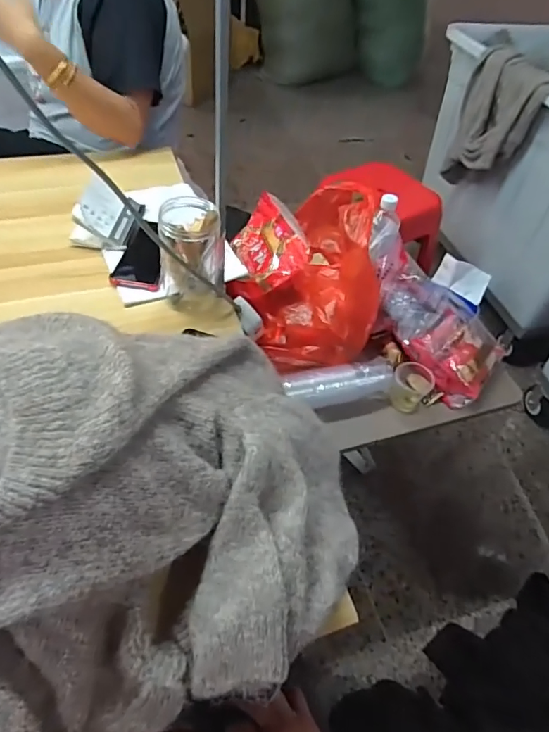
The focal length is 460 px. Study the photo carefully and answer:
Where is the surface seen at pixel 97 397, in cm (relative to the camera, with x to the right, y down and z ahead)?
(-15.0, 2.6, 39.2)

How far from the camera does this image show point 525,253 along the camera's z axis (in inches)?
54.50

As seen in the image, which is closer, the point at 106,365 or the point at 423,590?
the point at 106,365

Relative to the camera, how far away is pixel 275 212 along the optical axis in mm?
843

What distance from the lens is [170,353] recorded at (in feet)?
1.611

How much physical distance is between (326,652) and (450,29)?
183.9 centimetres

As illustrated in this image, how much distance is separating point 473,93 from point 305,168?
104.1 centimetres

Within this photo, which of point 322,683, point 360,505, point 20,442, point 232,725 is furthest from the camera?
point 360,505

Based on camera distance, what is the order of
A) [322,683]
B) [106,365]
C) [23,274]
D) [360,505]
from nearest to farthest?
[106,365], [23,274], [322,683], [360,505]

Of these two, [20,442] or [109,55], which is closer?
[20,442]

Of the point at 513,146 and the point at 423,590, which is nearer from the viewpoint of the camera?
the point at 423,590

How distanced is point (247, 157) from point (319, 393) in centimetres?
186.5

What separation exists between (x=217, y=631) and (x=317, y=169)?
88.85 inches

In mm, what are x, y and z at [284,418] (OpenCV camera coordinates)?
(11, 59, 521)

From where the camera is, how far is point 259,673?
392 millimetres

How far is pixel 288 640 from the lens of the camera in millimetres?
408

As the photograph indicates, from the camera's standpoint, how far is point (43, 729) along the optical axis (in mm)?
360

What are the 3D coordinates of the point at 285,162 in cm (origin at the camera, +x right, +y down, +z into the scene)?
(5.5, -102.4, 229.7)

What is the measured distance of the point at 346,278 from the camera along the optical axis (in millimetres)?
789

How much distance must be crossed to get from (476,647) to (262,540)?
2.731ft

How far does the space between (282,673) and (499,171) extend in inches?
57.96

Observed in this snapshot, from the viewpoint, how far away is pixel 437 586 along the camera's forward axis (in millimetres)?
1146

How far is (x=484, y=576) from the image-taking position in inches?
45.36
